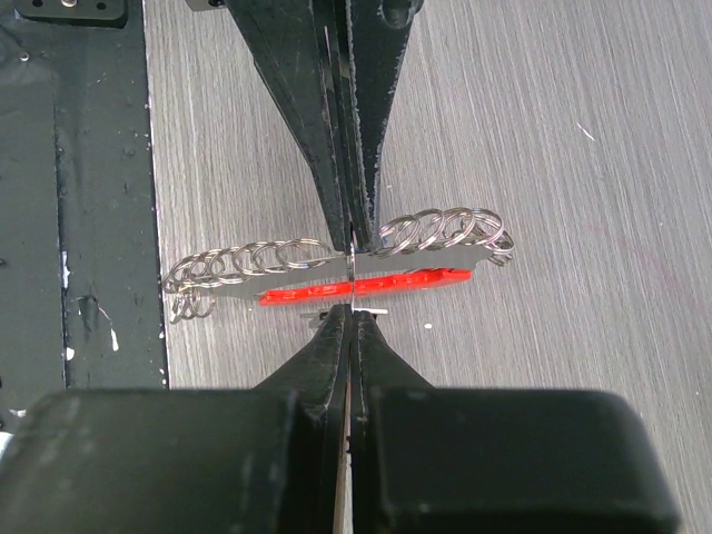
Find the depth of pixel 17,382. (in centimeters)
Roughly 26.9cm
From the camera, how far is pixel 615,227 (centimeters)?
Roughly 39.2cm
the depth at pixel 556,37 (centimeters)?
Roughly 41.0cm
